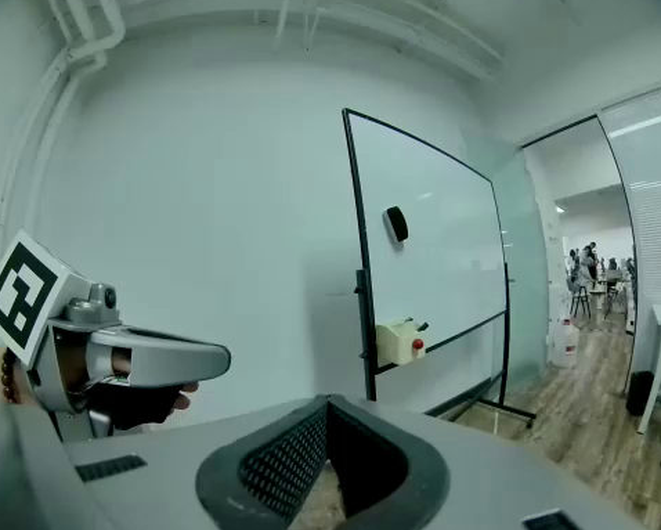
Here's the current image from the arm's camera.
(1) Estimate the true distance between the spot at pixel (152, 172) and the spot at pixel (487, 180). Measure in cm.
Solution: roughly 200.1 cm
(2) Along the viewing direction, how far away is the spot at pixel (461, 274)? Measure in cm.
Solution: roughly 86.6 cm
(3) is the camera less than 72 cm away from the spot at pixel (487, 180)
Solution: no
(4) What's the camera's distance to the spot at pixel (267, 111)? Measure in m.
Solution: roughly 1.163 m
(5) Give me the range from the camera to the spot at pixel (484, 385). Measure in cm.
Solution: roughly 149.5 cm
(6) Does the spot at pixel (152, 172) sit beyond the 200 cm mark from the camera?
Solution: no
